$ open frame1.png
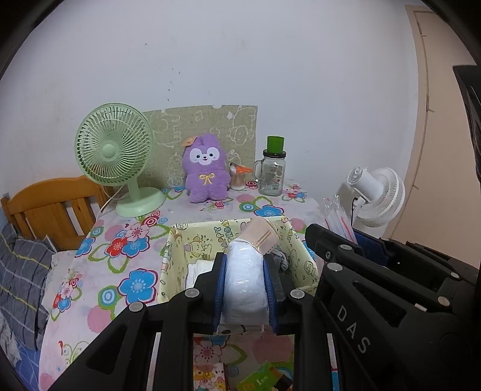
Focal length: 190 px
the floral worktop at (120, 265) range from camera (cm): 32
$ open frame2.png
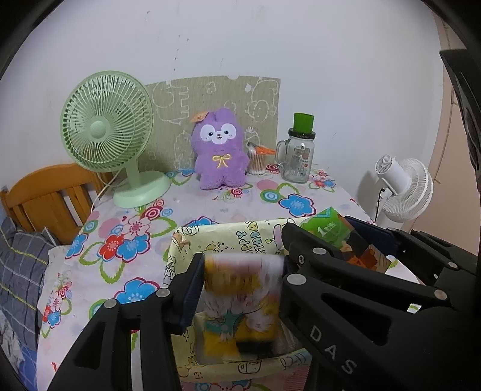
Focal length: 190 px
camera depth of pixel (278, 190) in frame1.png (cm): 58
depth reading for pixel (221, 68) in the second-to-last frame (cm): 47
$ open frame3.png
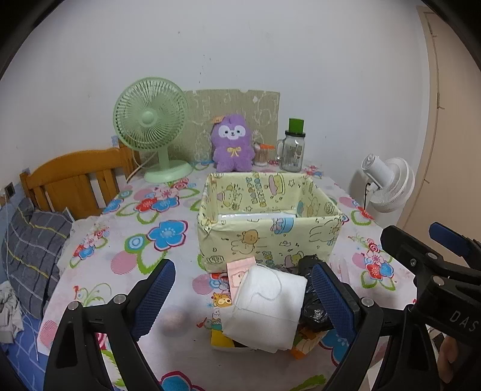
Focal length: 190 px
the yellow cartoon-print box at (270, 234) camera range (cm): 22
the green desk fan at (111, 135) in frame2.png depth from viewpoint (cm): 26
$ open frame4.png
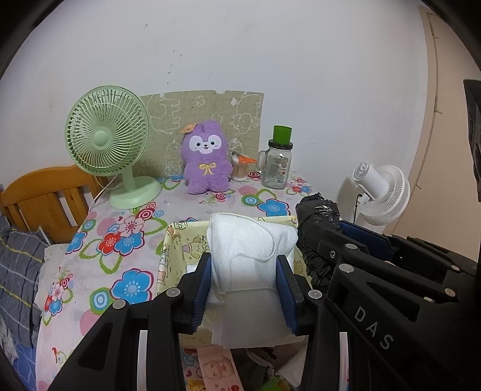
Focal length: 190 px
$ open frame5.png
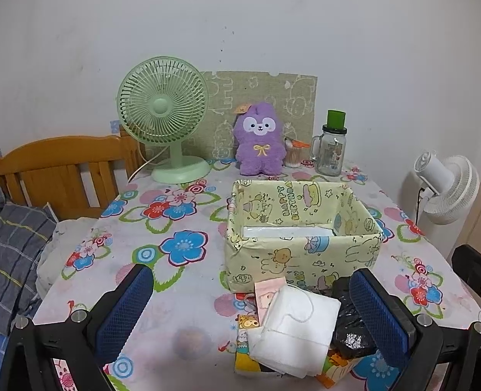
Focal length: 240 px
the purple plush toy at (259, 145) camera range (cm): 62
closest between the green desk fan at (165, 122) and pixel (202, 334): pixel (202, 334)
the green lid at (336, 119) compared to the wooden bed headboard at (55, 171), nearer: green lid
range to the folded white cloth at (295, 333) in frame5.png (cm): 19
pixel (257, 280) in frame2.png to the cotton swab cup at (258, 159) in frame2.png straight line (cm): 44
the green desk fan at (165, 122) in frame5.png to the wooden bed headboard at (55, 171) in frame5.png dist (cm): 62
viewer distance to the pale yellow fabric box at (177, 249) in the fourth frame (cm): 25
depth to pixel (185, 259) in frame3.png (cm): 29
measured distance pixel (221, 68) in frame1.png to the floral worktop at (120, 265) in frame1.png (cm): 63
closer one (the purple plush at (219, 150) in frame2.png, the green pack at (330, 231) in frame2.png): green pack
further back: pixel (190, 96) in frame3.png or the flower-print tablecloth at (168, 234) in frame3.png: pixel (190, 96) in frame3.png
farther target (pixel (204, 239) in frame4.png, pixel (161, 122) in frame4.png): pixel (161, 122) in frame4.png
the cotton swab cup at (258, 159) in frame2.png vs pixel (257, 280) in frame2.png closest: pixel (257, 280) in frame2.png
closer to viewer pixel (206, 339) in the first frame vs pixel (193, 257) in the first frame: pixel (206, 339) in the first frame
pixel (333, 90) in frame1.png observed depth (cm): 57
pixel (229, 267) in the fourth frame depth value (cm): 10
